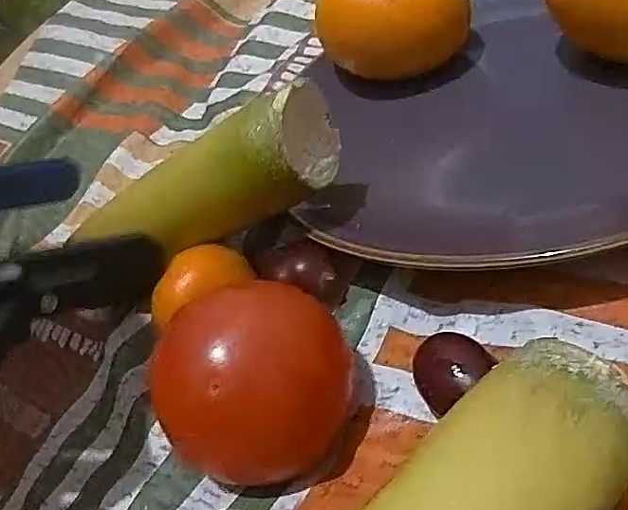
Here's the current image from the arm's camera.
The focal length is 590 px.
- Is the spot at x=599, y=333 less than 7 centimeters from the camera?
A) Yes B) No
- B)
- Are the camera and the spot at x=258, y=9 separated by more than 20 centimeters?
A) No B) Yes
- B)
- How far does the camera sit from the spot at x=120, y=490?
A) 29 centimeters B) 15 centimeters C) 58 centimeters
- B)
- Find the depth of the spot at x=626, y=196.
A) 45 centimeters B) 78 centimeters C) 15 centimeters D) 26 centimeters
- C)
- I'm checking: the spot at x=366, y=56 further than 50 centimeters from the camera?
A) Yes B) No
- B)
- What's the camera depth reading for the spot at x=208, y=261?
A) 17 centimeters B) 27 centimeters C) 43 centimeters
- A)
